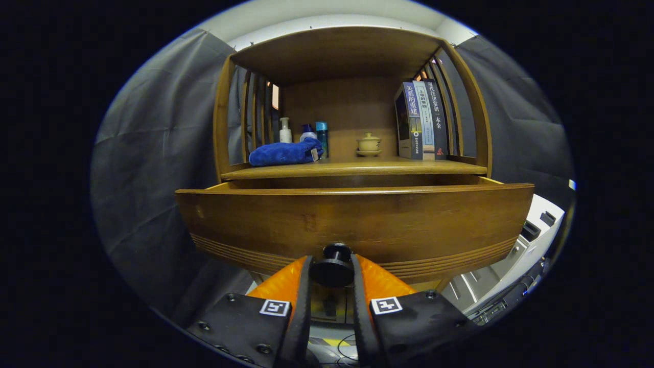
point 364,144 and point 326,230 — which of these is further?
point 364,144

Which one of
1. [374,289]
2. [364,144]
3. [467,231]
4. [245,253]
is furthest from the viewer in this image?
[364,144]

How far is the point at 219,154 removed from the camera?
30.6 centimetres

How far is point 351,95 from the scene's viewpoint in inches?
21.59

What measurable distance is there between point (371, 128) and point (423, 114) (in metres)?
0.253

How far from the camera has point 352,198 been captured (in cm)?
13.4

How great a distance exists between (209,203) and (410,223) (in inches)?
8.72

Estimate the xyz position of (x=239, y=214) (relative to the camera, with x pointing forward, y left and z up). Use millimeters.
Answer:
(159, 98, -29)

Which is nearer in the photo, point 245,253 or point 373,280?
point 373,280

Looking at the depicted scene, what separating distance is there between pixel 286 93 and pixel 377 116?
40.1 centimetres

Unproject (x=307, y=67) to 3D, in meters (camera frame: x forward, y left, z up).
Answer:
(0.421, 0.084, 0.492)

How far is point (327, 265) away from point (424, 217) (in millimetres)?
94

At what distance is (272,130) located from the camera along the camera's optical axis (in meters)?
0.542

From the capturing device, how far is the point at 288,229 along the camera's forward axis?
0.505 ft

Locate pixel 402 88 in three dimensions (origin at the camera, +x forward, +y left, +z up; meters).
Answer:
(0.347, -0.197, 0.323)

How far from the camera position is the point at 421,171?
0.244 m

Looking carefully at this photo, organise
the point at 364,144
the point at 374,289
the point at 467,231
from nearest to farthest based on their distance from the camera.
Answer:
the point at 374,289 < the point at 467,231 < the point at 364,144

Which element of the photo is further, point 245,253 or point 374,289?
point 245,253

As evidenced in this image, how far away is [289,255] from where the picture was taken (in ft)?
0.540

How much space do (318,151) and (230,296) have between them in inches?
18.87

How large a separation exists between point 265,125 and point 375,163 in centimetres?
41.0

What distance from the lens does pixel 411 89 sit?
327 mm

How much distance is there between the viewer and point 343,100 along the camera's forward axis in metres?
0.561
